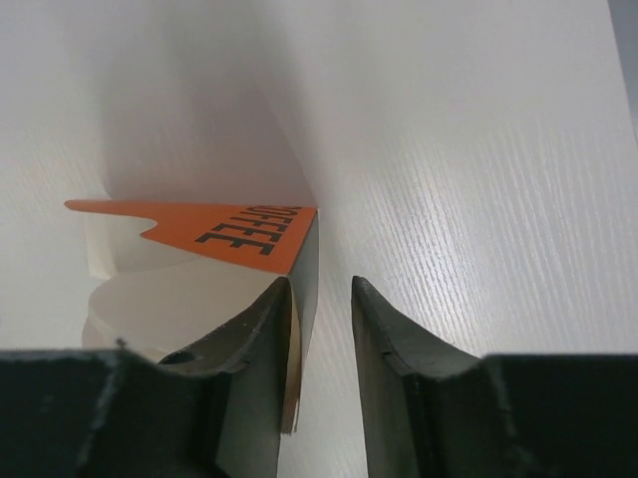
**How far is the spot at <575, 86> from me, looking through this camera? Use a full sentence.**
The camera's distance to the spot at <575, 86> comes out to 21.6 centimetres.

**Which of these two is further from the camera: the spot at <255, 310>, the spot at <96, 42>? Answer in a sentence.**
Checking the spot at <255, 310> against the spot at <96, 42>, the farther from the camera turns out to be the spot at <96, 42>.

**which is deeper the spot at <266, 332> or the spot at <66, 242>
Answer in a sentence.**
Of the spot at <266, 332> and the spot at <66, 242>, the one sitting further away is the spot at <66, 242>.

